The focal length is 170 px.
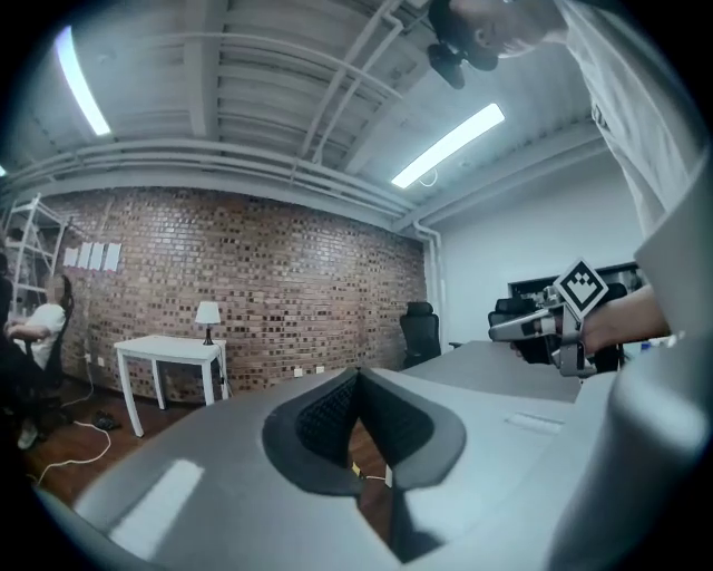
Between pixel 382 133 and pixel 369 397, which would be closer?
pixel 369 397

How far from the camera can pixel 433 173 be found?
1.997 m

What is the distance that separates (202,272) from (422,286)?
3.168 metres

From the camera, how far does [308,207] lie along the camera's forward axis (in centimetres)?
200.1

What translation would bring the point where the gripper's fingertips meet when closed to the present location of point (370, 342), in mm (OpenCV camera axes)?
(193, 745, 2083)

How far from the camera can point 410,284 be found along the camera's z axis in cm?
274.2

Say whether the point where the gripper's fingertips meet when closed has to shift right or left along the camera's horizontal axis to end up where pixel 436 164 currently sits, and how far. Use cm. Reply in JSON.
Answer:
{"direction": "right", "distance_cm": 75.2}

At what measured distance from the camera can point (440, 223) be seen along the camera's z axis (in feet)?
8.731

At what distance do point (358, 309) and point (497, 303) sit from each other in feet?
5.658

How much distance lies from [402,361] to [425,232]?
2112 mm

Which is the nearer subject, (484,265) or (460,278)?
(484,265)

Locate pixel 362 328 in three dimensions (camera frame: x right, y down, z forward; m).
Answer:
(0.092, 0.587, 2.166)

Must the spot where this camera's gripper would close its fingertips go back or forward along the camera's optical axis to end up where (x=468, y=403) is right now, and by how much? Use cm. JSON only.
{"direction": "back", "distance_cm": 5.3}

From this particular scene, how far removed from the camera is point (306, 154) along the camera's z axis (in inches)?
65.38

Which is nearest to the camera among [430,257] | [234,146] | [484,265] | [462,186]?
[234,146]

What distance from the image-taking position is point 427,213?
2.143 meters

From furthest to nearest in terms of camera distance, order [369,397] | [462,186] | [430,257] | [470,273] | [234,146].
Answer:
[430,257] → [470,273] → [462,186] → [234,146] → [369,397]

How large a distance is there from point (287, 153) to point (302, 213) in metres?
0.829

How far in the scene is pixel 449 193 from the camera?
72.76 inches

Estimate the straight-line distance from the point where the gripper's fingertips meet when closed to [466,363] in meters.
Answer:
1.049

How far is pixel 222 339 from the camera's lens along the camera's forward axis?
52.94 inches

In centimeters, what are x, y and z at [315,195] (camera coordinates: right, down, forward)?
(-53.4, -118.8, 207.1)

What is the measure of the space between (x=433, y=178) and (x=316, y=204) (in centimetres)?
173.9

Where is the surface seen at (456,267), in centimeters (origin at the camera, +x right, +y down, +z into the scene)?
(157.5, -26.5, 239.2)

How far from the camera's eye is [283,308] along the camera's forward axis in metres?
1.705

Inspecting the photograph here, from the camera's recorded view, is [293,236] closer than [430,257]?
Yes

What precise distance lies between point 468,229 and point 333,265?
6.952ft
